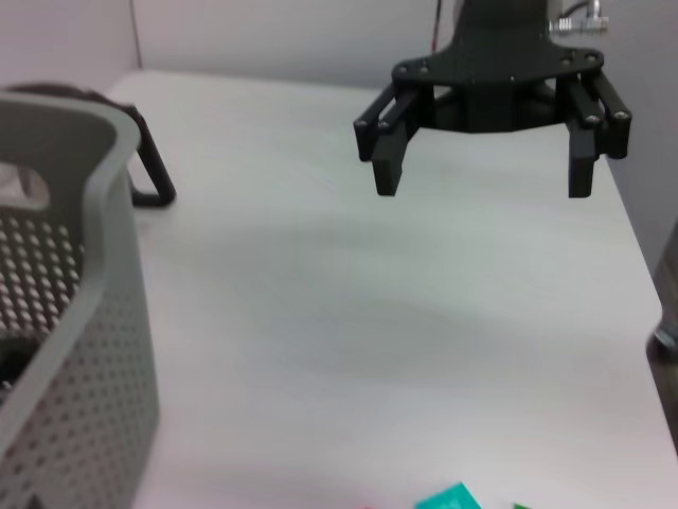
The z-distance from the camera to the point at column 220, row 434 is 39.0 centimeters.
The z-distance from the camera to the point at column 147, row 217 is 56.9 centimeters.
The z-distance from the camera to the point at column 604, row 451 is 39.1 centimeters.
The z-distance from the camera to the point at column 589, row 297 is 50.1 centimeters.
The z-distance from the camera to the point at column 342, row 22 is 82.1 centimeters.
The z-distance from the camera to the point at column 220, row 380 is 42.4 centimeters.
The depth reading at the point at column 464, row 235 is 56.1 centimeters.
